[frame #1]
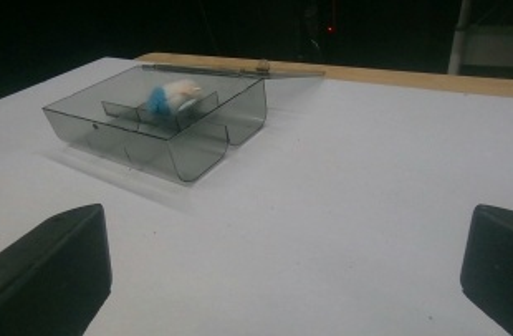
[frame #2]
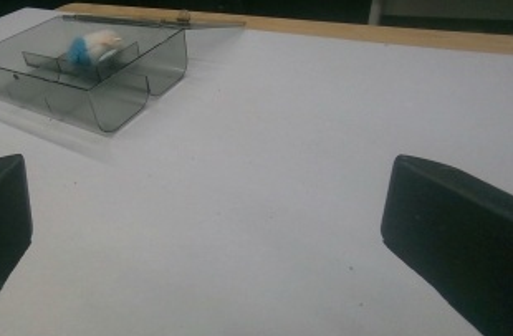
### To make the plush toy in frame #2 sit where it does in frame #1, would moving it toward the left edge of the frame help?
no

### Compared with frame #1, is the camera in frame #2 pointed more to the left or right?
right

